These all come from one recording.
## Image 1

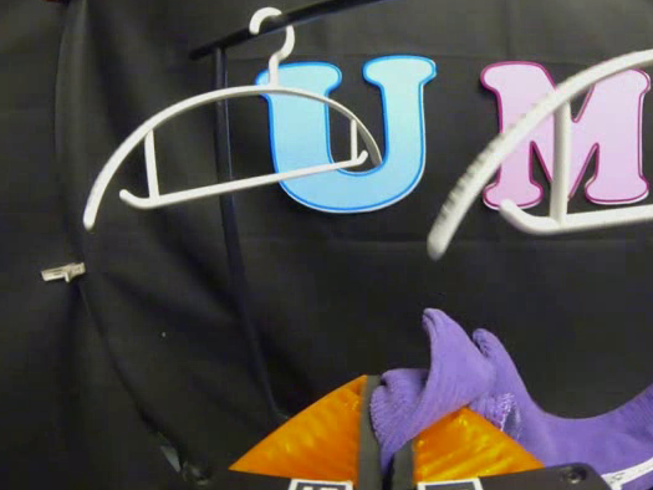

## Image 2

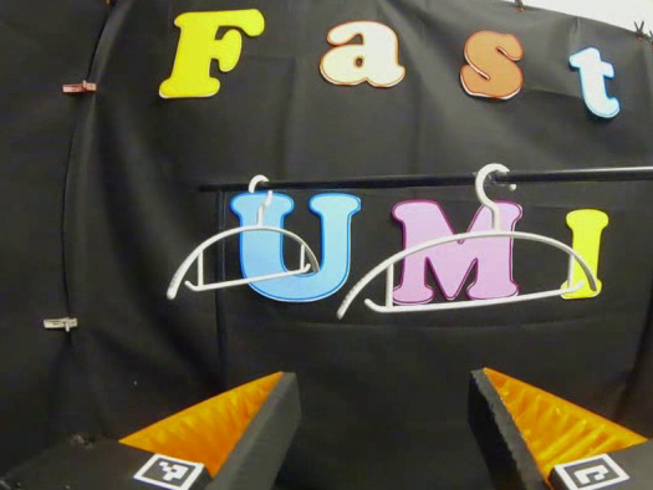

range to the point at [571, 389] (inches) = 39.1
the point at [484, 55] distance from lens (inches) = 38.1
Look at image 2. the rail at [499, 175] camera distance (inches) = 17.6
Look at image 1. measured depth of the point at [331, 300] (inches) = 31.2
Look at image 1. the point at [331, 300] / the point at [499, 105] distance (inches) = 20.7
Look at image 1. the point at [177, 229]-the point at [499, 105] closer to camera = point at [499, 105]
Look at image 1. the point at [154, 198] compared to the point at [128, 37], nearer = point at [154, 198]
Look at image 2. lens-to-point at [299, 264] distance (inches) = 38.2
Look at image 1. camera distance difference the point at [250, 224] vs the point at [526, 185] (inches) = 6.2
